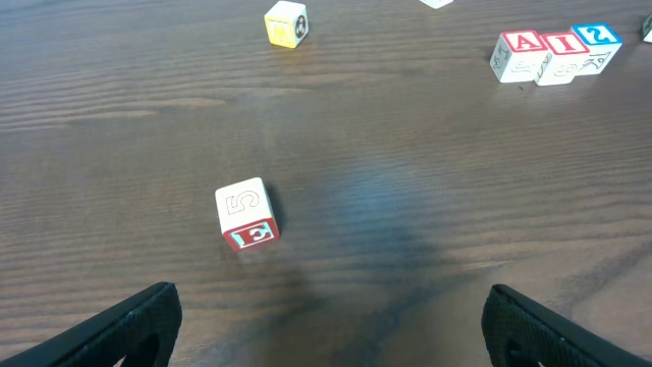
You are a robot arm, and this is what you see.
Reaching the block @ (518, 51) means the fingers travel 153 millimetres to the right, 52 millimetres up and 213 millimetres forward.
